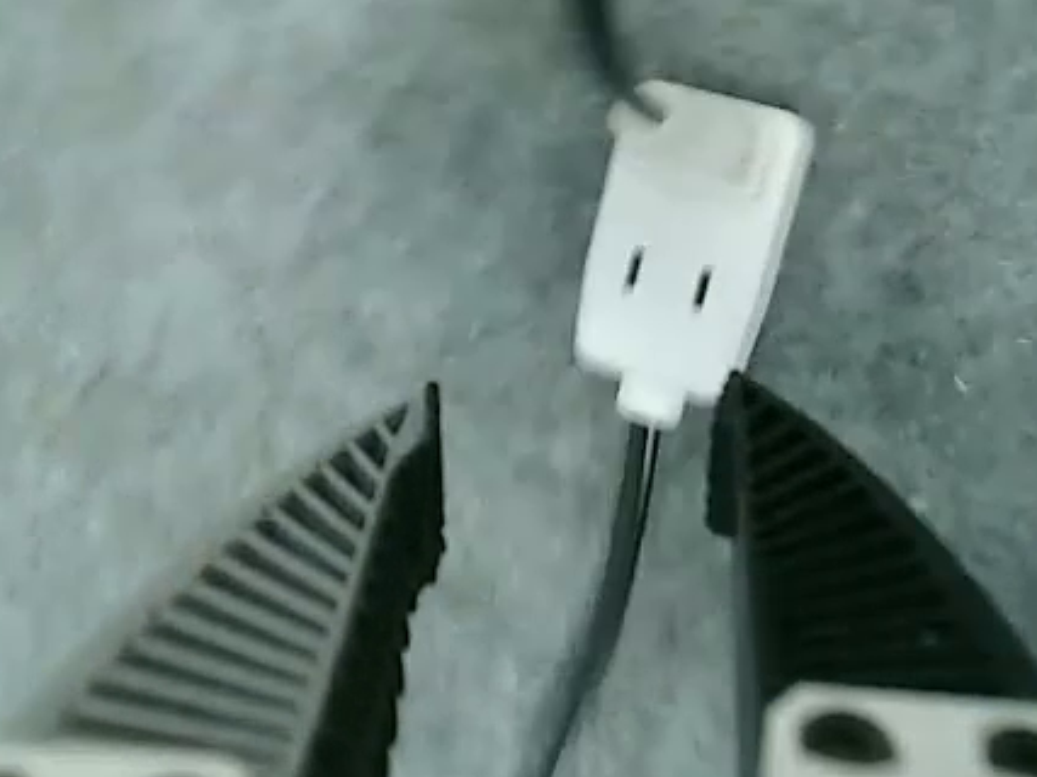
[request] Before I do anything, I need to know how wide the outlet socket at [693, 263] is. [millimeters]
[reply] 33 millimeters
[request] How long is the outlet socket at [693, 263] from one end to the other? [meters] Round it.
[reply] 0.06 meters
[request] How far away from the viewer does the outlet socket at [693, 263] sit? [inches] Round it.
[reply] 7 inches
